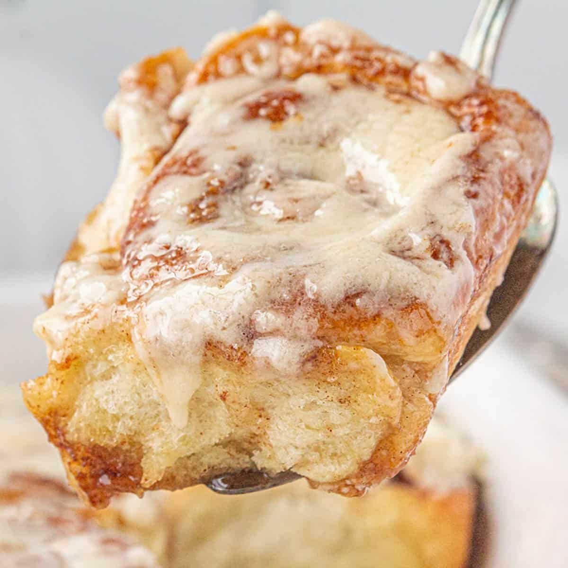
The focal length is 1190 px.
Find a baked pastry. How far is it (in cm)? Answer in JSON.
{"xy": [281, 261], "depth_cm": 19.0}
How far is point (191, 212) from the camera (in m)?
0.21
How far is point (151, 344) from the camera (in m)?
0.19
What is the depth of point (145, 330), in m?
0.19
